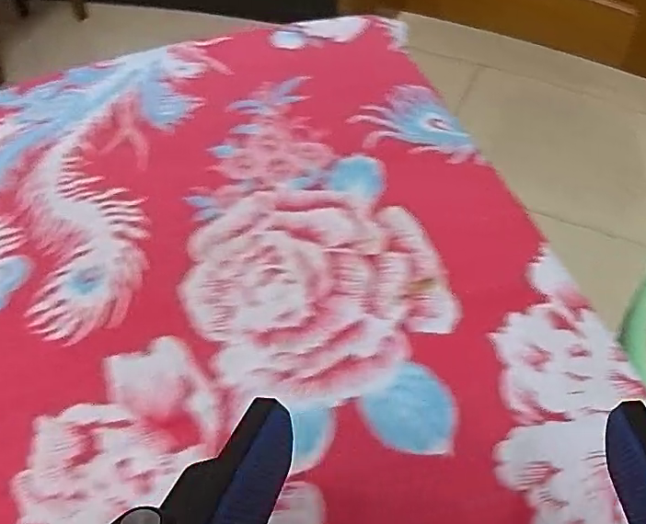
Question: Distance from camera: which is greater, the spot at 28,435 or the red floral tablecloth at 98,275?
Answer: The red floral tablecloth at 98,275

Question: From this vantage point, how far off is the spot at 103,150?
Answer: 312mm

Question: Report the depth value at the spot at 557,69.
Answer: 1358mm

